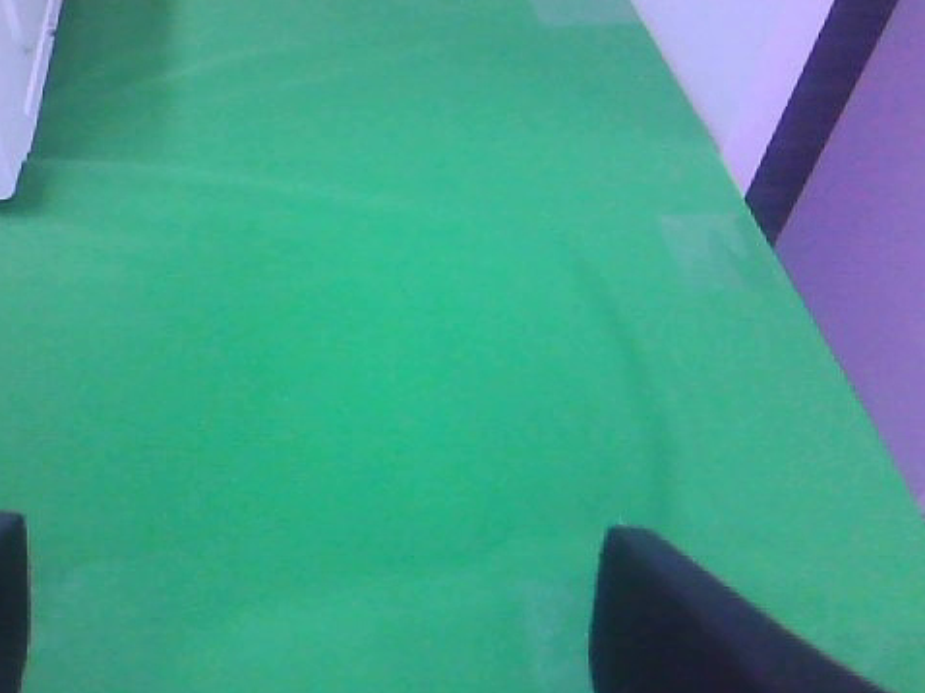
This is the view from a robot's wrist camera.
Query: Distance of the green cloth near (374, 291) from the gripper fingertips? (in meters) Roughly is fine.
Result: 0.36 m.
